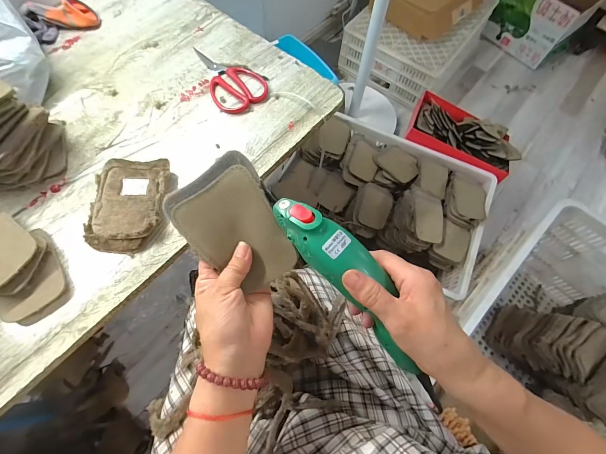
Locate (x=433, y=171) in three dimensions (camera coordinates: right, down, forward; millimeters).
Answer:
(388, -166, 923)

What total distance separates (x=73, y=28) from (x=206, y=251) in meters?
0.65

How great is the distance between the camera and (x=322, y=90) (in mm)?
574

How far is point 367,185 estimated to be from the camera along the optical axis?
36.97 inches

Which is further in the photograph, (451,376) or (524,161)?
(524,161)

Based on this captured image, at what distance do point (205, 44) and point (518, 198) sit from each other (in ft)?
3.69

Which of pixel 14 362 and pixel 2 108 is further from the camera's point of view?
pixel 2 108

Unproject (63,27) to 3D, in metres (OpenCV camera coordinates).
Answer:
(-0.484, -0.404, 0.626)

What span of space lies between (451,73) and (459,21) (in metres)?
0.20

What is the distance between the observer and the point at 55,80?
569 millimetres

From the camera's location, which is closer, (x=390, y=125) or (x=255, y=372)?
(x=255, y=372)

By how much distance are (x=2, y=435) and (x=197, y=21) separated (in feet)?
3.64

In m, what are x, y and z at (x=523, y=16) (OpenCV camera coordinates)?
(1.013, -0.967, 1.421)

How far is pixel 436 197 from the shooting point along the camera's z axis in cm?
87.5

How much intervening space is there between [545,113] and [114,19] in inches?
63.42

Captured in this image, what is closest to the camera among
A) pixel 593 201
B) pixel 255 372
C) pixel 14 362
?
pixel 255 372

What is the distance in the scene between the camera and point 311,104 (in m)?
0.56

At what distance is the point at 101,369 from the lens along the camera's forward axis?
0.84m

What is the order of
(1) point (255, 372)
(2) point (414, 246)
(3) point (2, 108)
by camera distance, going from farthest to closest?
(2) point (414, 246), (3) point (2, 108), (1) point (255, 372)

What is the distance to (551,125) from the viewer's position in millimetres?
1323

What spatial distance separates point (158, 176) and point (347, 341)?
366 millimetres

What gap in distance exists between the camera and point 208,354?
26.7 centimetres

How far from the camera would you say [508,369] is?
2.888 ft
